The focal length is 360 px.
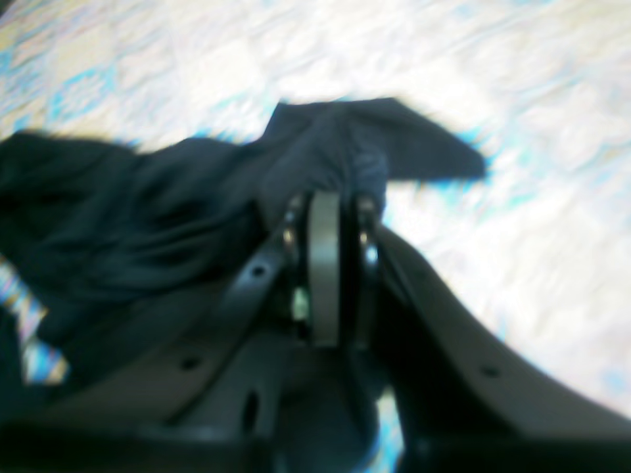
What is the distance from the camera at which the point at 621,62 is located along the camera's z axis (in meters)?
0.283

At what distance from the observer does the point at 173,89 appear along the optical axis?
0.406 metres

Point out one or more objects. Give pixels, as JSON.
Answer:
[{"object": "t-shirt", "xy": [113, 197]}]

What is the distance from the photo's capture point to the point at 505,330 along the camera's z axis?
21.7cm

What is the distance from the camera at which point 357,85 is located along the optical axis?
0.343 metres

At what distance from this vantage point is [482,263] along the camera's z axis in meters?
0.239

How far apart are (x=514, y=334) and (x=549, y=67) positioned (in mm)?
236

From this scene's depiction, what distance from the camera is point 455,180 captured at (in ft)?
0.893

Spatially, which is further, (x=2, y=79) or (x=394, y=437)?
(x=2, y=79)

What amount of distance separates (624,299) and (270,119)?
0.307 meters

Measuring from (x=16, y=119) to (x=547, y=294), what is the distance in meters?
0.586

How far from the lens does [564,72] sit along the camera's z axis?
0.292 metres

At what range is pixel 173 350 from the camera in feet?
0.210

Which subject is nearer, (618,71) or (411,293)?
(411,293)

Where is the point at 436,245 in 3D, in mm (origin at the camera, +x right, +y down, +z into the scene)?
(87, 6, 253)

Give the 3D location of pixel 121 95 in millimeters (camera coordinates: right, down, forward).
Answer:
(-219, -160, 423)

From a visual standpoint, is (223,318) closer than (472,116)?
Yes

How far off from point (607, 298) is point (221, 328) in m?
0.244
